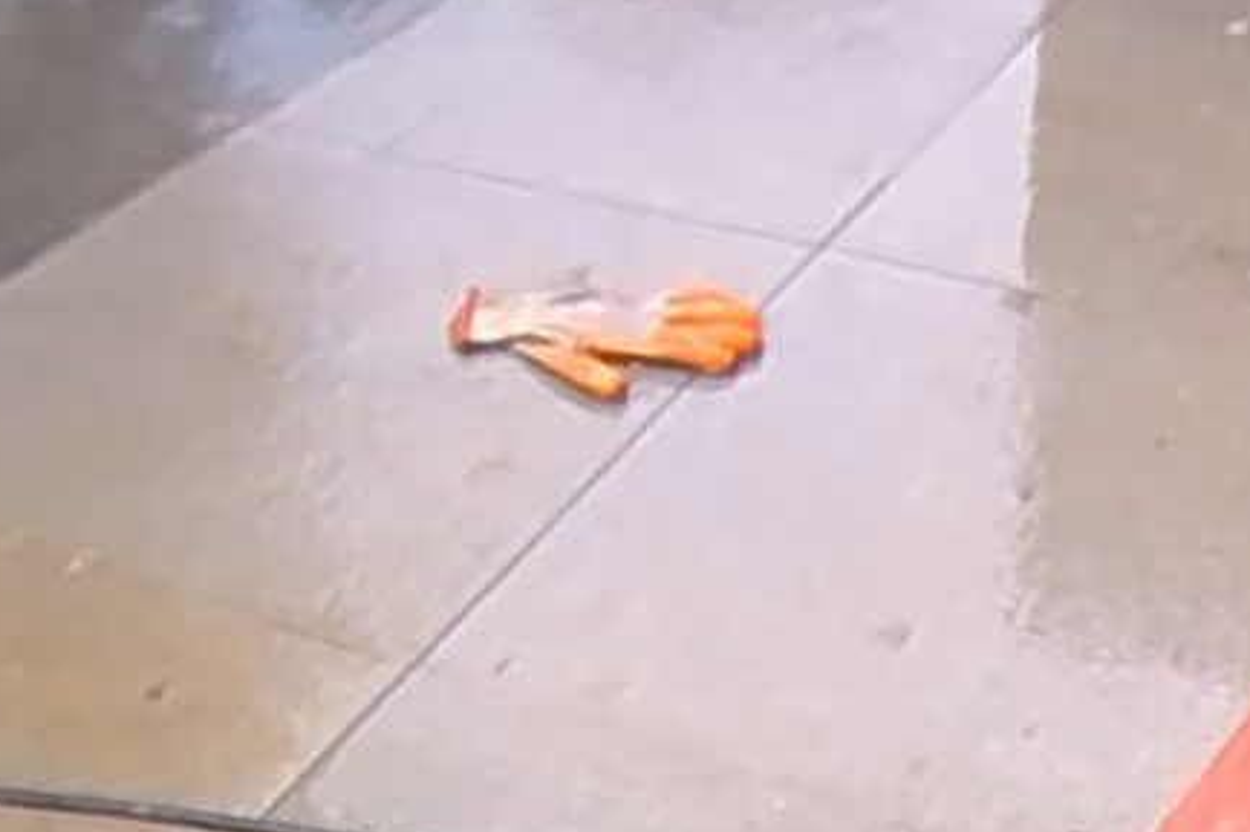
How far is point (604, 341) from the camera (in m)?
1.623
